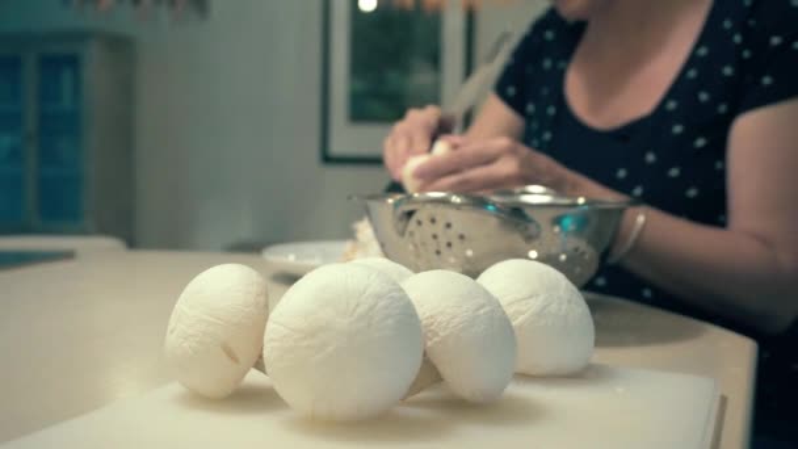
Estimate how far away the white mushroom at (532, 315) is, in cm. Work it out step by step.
Opposite edges: (516, 259), (567, 375)
Actual size ~ 6.4 cm
Apparent size = sqrt((567 - 516)**2 + (375 - 259)**2) = 127 px
Focal length ~ 830 px
Depth = focal length * actual size / apparent size = 830 * 6.4 / 127 = 41.8 cm
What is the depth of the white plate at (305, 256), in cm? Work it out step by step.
Opposite edges: (261, 255), (345, 251)
Actual size ~ 8.9 cm
Apparent size = sqrt((345 - 261)**2 + (255 - 251)**2) = 84 px
Depth = focal length * actual size / apparent size = 830 * 8.9 / 84 = 87.9 cm
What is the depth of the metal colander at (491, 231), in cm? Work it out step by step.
Opposite edges: (353, 197), (618, 224)
Actual size ~ 19.9 cm
Apparent size = sqrt((618 - 353)**2 + (224 - 197)**2) = 266 px
Depth = focal length * actual size / apparent size = 830 * 19.9 / 266 = 62.1 cm
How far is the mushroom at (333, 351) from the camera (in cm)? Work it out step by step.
Opposite edges: (263, 341), (423, 341)
Actual size ~ 6.3 cm
Apparent size = 423 - 263 = 160 px
Depth = focal length * actual size / apparent size = 830 * 6.3 / 160 = 32.7 cm
